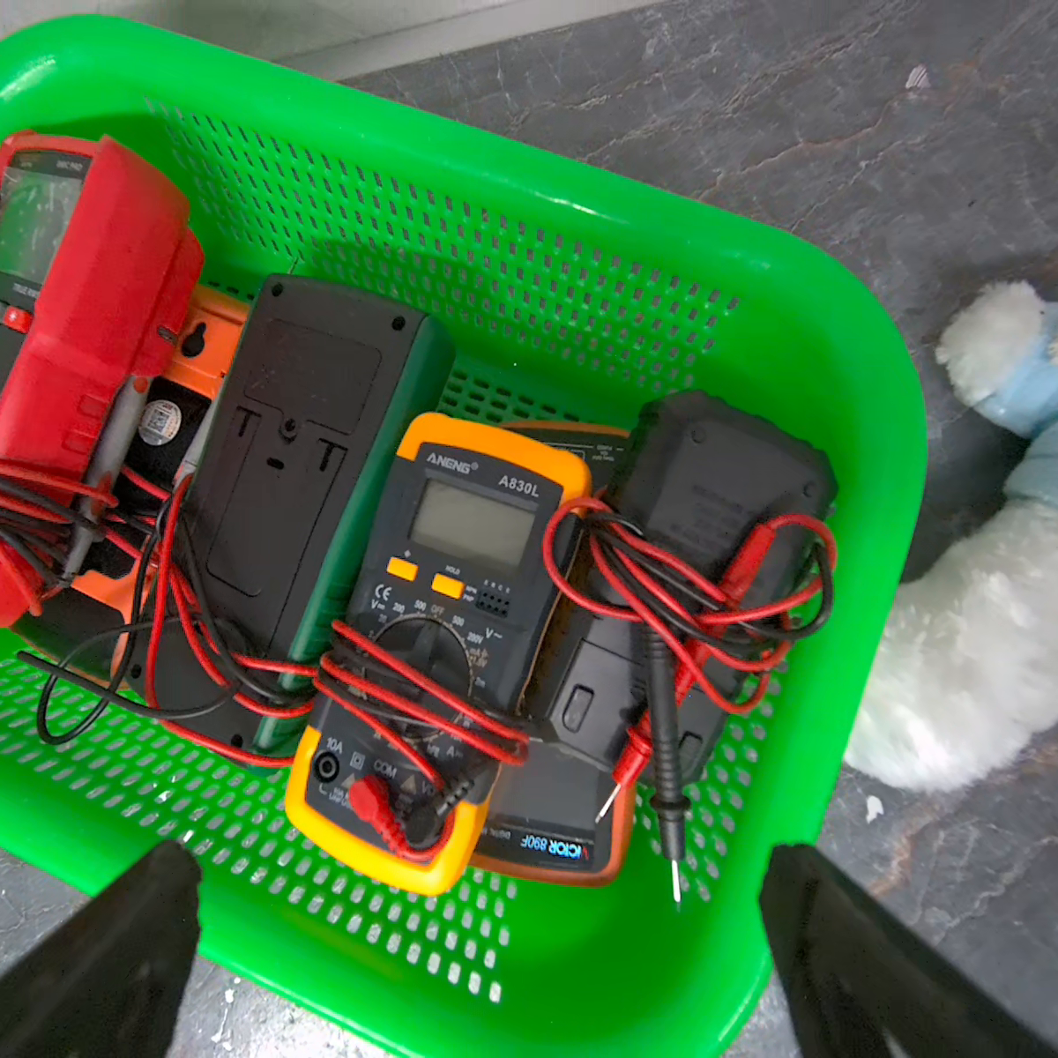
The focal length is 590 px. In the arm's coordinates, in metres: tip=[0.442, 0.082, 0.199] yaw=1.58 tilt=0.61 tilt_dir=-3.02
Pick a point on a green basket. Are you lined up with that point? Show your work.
Green basket: pixel (641, 951)
Where the gripper would land, going straight down: (520, 749)
Gap right in the image ≈ 0.040 m
Gap up in the image ≈ -0.065 m
Image right, in the arm's axes = (cos(yaw), sin(yaw)) = (cos(1.58), sin(1.58)) = (-0.009, 1.000)
Image up, in the arm's axes = (-sin(yaw), cos(yaw)) = (-1.000, -0.009)
Move = gap right · image right + gap up · image up = 0.040 · (-0.009, 1.000) + (-0.065) · (-1.000, -0.009) = (0.065, 0.041) m
Goal = tip + move = (0.442, 0.082) + (0.065, 0.041) = (0.507, 0.123) m
Length of the move = √(0.065² + 0.041²) = 0.077 m
Lined up (within 0.02 m)? 0.077 ≥ 0.02, so no
